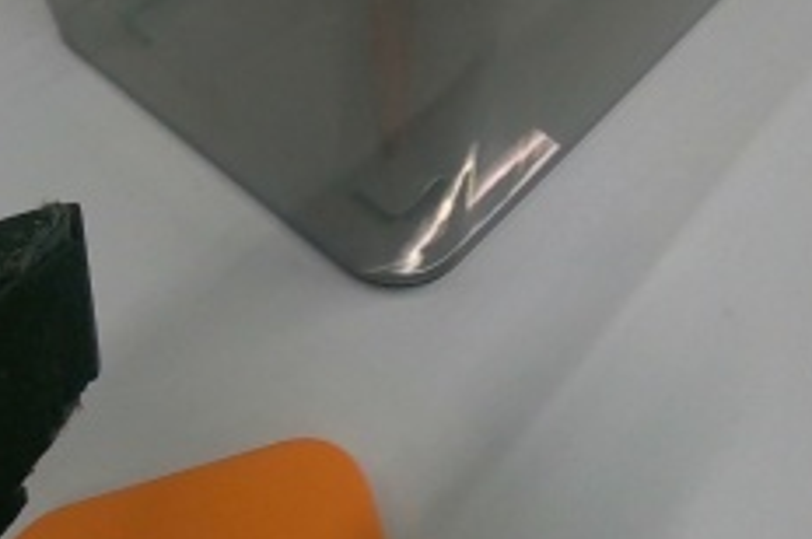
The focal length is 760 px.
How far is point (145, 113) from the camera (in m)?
0.231
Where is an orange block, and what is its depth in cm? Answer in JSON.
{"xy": [204, 533], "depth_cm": 15.2}
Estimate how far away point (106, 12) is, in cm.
20.3
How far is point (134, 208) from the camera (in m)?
0.210
